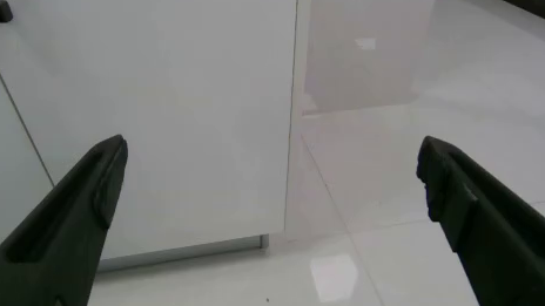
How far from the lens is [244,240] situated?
84.8 cm

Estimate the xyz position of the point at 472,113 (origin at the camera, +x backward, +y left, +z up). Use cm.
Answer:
(-124.5, -62.1, 12.3)

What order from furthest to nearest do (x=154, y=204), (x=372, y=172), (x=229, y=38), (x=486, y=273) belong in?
(x=372, y=172) → (x=154, y=204) → (x=229, y=38) → (x=486, y=273)

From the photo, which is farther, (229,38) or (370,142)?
(370,142)

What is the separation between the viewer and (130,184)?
617mm

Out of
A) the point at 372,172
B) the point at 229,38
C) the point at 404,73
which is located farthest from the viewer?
the point at 404,73

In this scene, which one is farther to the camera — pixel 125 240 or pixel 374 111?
pixel 374 111

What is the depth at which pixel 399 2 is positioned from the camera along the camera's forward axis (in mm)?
1136

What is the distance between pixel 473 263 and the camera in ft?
0.316

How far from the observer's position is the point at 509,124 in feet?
3.948

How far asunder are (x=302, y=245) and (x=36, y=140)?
573mm

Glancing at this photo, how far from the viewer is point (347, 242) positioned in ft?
2.880

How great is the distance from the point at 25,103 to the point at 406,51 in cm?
109.2

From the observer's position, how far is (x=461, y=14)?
1.751 m

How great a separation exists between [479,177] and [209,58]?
456 millimetres

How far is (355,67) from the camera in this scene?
124.2 centimetres

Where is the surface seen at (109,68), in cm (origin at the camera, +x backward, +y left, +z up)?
(-49.2, 21.6, 11.1)

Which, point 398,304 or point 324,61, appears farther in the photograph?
point 324,61

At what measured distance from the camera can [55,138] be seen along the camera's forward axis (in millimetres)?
538

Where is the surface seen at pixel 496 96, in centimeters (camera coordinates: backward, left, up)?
(-130.9, -72.9, 18.4)

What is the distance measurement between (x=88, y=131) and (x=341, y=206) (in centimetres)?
61.9

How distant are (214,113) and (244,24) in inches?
5.53

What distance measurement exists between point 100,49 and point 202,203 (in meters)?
0.320
